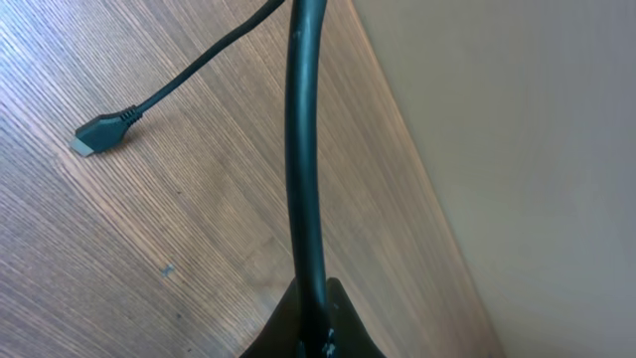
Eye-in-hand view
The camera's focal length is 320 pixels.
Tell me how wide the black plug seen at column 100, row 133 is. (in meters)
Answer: The true width of the black plug seen at column 100, row 133 is 0.02m.
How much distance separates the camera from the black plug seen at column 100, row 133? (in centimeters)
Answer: In this image, the depth of the black plug seen at column 100, row 133 is roughly 23cm.
